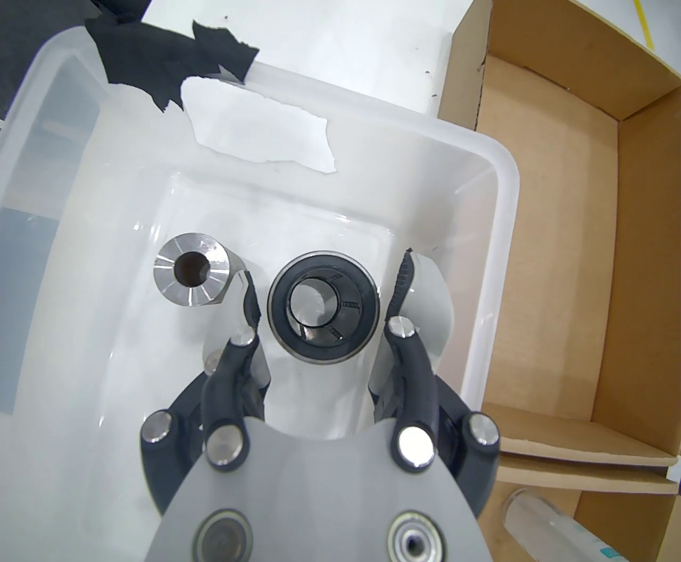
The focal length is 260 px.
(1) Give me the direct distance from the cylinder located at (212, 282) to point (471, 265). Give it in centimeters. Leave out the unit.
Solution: 12.3
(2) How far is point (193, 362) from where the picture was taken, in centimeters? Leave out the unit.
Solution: 17.2
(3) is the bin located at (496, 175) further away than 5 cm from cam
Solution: Yes
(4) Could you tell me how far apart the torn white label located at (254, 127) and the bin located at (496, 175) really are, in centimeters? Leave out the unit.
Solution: 11.2
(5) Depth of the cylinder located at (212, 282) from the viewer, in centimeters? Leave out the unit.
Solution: 12.9
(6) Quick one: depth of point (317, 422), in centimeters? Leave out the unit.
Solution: 17.9
